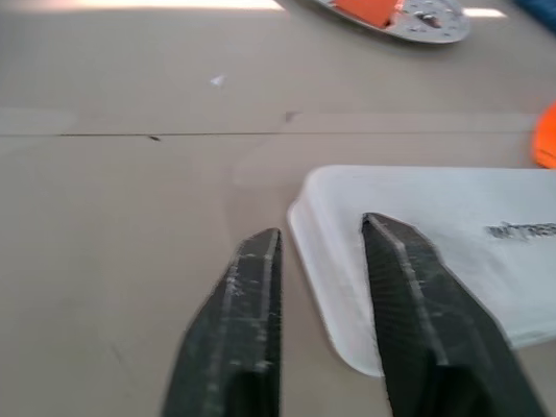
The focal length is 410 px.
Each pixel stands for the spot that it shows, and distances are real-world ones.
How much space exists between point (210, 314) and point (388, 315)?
1.29 inches

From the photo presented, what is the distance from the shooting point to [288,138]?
0.764 ft

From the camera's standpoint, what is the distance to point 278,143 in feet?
0.748

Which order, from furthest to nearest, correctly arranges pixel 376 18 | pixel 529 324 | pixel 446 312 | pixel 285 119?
1. pixel 376 18
2. pixel 285 119
3. pixel 529 324
4. pixel 446 312

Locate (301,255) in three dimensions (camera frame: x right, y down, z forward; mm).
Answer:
(10, 20, 172)

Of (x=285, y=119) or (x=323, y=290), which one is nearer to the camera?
(x=323, y=290)

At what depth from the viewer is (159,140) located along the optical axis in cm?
20.9

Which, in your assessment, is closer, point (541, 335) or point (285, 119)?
point (541, 335)

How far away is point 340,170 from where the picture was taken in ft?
0.591

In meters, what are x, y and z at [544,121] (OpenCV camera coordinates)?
(0.204, -0.067, 0.310)

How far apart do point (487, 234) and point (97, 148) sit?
183 millimetres

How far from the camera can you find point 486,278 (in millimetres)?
161

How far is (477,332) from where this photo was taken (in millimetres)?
60

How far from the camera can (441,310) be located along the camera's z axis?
0.063 m

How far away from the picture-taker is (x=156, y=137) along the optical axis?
0.689 ft

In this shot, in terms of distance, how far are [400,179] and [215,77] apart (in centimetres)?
13.4

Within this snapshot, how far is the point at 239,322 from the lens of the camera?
0.063m

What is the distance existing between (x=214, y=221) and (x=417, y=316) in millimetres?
131

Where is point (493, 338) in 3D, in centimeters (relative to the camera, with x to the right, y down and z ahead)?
(3.2, 1.9, 6.0)

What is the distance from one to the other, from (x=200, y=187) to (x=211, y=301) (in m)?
0.132

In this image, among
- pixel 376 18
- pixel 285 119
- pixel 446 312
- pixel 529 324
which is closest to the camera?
pixel 446 312
